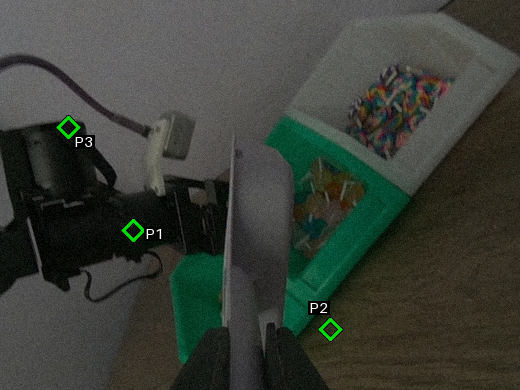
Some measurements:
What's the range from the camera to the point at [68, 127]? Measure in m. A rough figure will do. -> 0.31
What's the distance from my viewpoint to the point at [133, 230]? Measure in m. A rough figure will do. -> 0.34
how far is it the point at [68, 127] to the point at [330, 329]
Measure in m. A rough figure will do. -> 0.28
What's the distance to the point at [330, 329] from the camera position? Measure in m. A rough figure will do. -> 0.34
